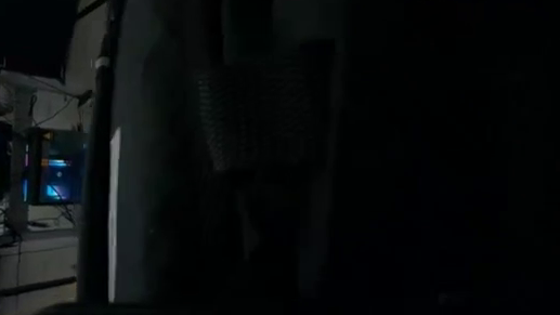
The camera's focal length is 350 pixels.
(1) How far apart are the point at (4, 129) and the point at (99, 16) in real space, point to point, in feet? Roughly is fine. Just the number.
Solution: 4
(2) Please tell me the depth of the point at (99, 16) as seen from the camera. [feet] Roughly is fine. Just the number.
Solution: 9
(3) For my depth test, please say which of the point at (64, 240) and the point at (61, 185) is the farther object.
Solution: point at (64, 240)
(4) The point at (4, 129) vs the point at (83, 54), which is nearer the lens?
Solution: point at (4, 129)
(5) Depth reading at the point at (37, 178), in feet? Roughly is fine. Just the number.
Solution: 7
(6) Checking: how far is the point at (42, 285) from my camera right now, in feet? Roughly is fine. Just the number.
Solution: 7
